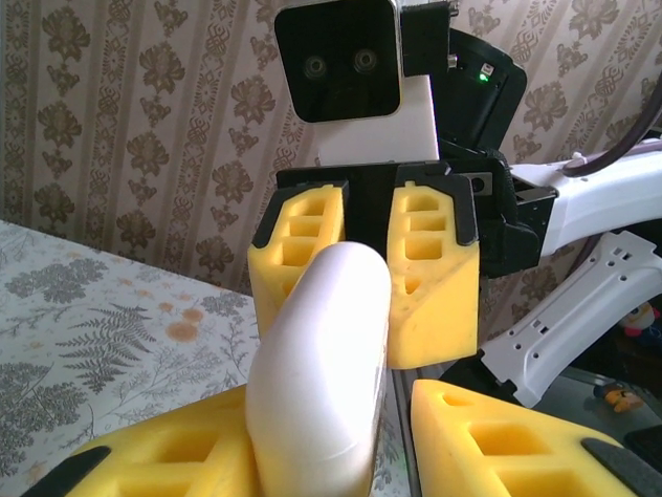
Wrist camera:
<question>how far is it point (470, 272) to point (14, 77)
Measure in centimetres. Roughly is fine. Tell me briefly.</question>
<answer>approx 78 centimetres</answer>
<question>If you measured from the camera, would point (640, 241) or point (236, 425) be closer? Tell me briefly.</question>
<answer>Pretty sure it's point (236, 425).</answer>
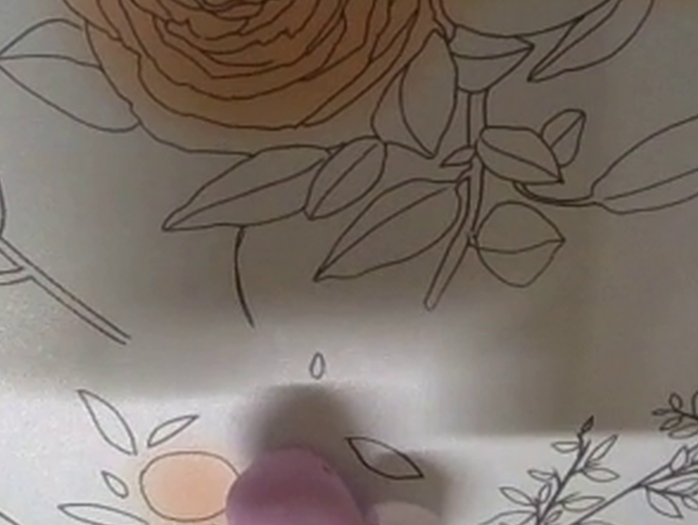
<question>how far is it point (635, 338) to point (635, 91)
Measure in centimetres. Roughly is fine. Tell me briefly.</question>
<answer>approx 3 centimetres</answer>
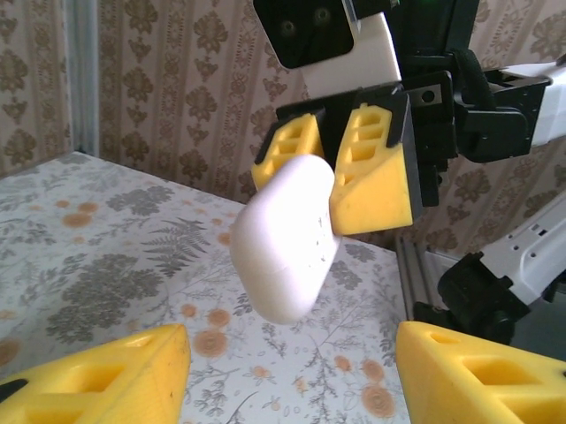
<question>how far is it point (68, 155) to point (400, 233)
Measure in centimetres. Roughly is fine. Tell me briefly.</question>
<answer>approx 71 centimetres</answer>
